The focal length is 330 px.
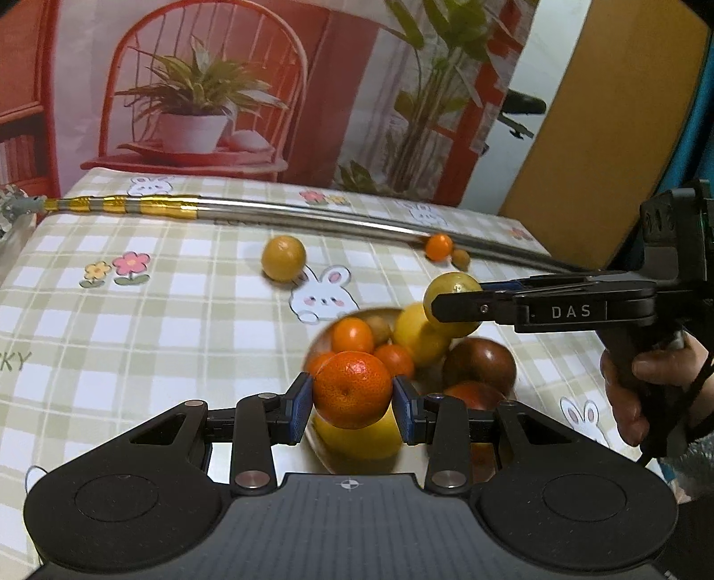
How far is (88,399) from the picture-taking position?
17.4 cm

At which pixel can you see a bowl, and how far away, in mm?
(318, 341), 248 mm

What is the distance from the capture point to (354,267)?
14.91 inches

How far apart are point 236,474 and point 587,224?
796 mm

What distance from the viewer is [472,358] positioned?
24.5 centimetres

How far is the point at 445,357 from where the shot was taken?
26.7 cm

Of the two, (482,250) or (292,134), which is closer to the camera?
(482,250)

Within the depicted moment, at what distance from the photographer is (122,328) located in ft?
0.745

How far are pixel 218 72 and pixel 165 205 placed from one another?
32.8 centimetres

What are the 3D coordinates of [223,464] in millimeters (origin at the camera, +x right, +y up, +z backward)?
(-79, -104, -181)

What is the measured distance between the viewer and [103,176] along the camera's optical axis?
390 millimetres

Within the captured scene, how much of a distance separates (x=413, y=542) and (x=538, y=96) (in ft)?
4.045

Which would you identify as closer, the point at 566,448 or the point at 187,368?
the point at 566,448

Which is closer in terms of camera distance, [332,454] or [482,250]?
[332,454]

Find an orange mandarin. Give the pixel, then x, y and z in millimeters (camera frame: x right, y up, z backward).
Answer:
(350, 388), at (0, -34, -127)

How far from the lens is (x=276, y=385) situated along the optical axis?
23.8 cm

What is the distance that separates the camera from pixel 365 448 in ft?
0.622

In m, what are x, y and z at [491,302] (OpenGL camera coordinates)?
(0.077, -0.001, -0.171)

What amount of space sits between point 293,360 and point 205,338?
0.074 metres
